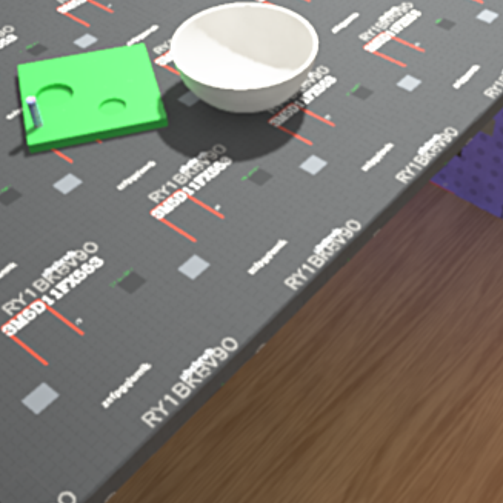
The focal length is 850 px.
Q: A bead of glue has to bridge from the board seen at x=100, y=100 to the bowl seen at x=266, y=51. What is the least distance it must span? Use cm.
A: 3.6 cm
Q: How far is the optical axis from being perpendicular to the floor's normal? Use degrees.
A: 49 deg
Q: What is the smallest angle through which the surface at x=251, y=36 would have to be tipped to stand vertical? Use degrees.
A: 32 deg
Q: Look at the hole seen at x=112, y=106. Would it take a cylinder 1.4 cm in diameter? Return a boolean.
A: true
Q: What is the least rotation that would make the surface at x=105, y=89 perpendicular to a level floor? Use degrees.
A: 90 deg
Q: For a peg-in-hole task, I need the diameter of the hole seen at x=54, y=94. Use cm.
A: 4.4 cm
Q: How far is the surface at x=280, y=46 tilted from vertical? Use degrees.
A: 36 deg
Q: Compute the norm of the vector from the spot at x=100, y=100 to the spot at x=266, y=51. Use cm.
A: 20.6 cm
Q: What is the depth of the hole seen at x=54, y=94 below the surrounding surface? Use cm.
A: 0.7 cm
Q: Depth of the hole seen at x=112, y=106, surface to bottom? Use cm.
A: 0.4 cm
